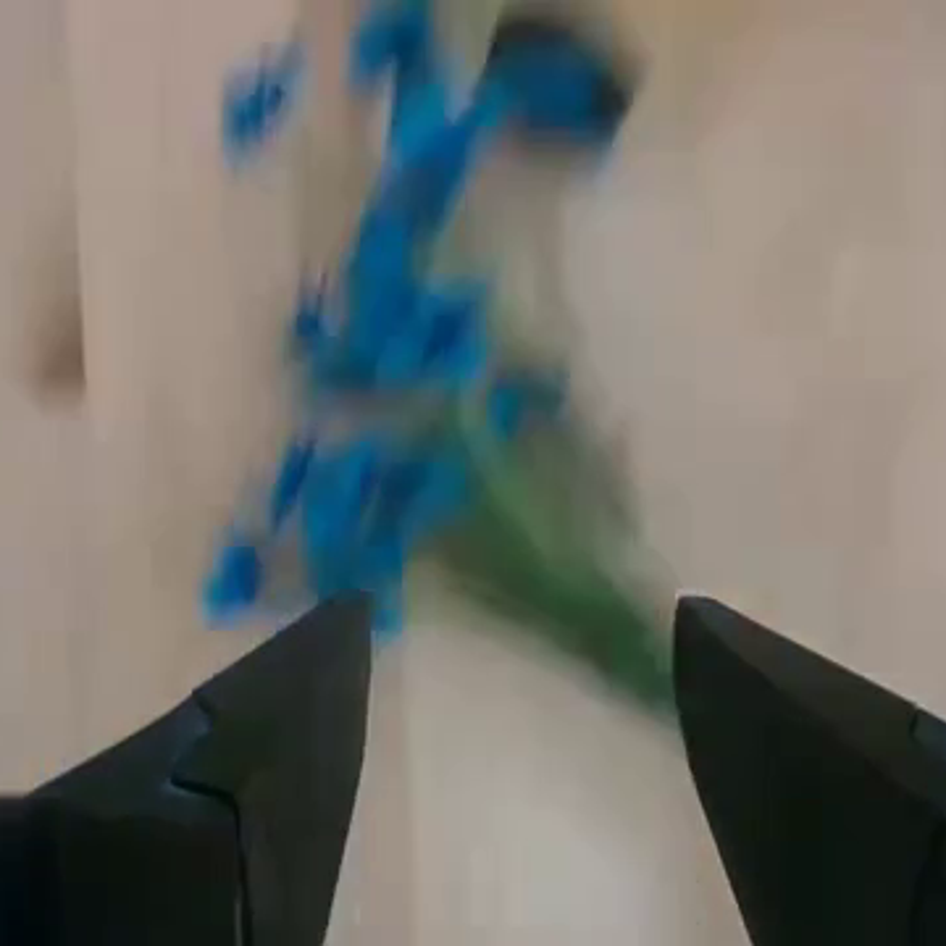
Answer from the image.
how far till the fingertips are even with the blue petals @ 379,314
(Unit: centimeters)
17.1cm

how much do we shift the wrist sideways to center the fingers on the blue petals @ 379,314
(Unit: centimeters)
left: 3.3cm

